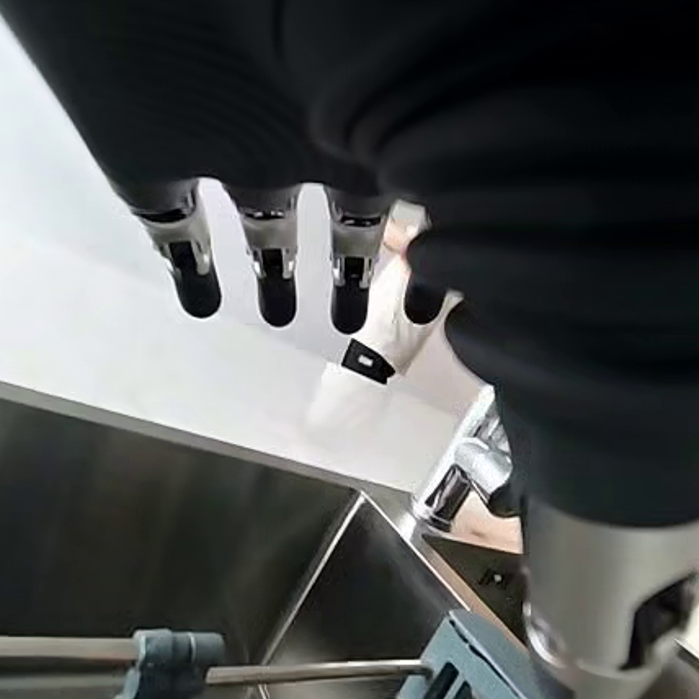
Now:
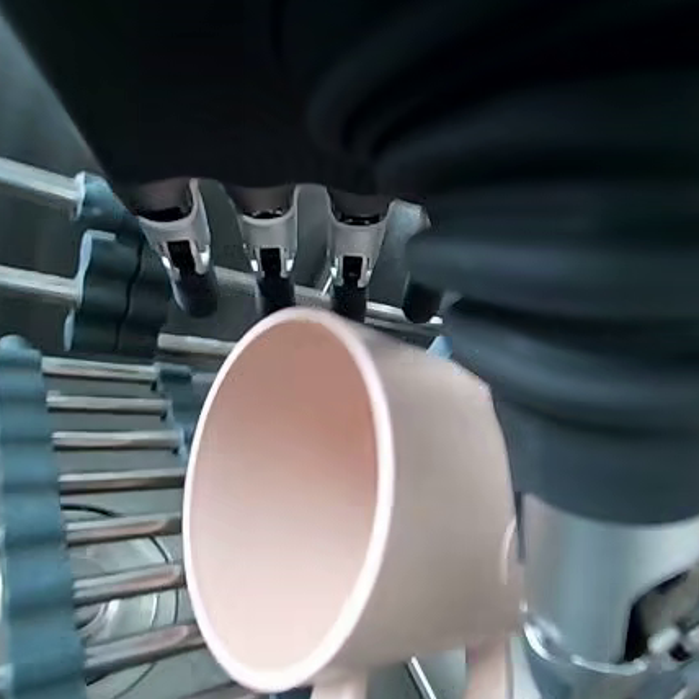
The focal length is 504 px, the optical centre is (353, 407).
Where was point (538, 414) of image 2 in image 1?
on the gripper
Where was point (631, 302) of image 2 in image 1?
on the gripper
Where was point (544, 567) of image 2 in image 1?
on the gripper
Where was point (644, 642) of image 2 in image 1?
on the gripper
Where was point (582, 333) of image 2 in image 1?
on the gripper
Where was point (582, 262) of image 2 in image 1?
on the gripper
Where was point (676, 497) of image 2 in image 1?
on the gripper
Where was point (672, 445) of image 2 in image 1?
on the gripper
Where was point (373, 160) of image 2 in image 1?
on the gripper
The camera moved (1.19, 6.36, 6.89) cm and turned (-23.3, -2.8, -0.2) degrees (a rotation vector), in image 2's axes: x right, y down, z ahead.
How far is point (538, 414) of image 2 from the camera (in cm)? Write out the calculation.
Match in image 1: it moves with the camera, so can't triangulate
Estimated depth ≈ 5.1 cm
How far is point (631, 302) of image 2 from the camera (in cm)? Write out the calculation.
Match in image 1: it moves with the camera, so can't triangulate
Estimated depth ≈ 4.2 cm
